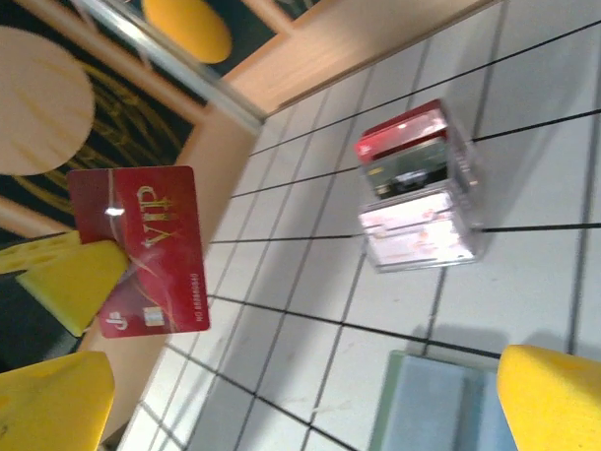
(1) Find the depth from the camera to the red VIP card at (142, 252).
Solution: 17.7 centimetres.
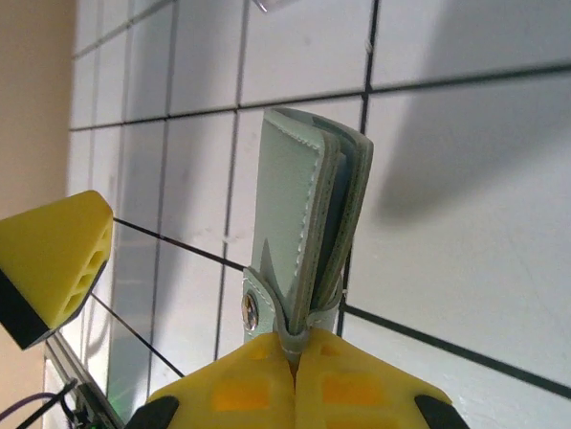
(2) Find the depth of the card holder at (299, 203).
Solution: 7.6 centimetres.
